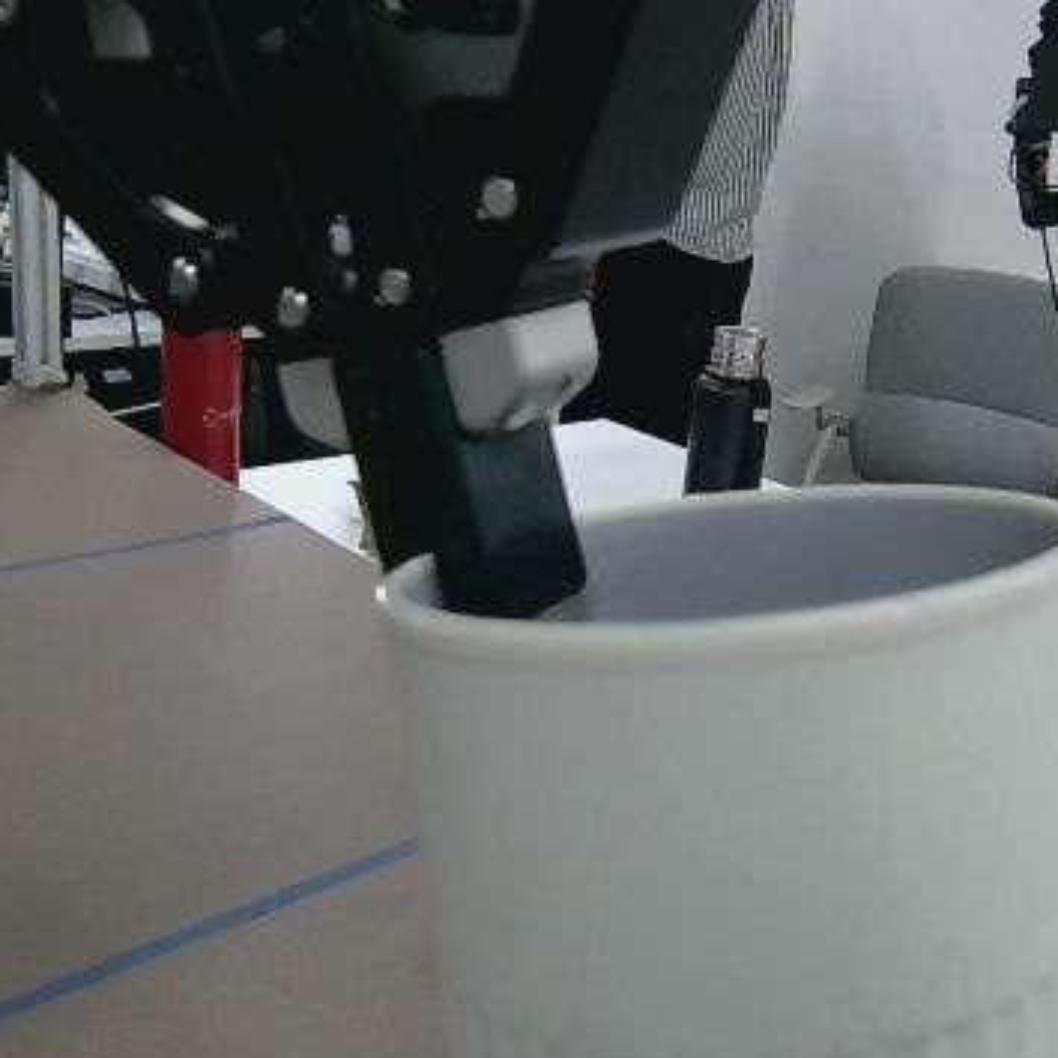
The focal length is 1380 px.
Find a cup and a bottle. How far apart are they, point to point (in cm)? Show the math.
Cup: at (760, 832), depth: about 12.8 cm
Bottle: at (736, 393), depth: about 122.0 cm
Offset across the image: about 14.4 cm
Depth offset = 122.0 - 12.8 = 109.2 cm
Straight-line distance = sqrt(offset across the image^2 + depth offset^2) = sqrt(14.4^2 + 109.2^2) = 110.1 cm
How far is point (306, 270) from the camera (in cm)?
17.9
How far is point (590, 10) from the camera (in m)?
0.151
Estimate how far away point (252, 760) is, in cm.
69.0
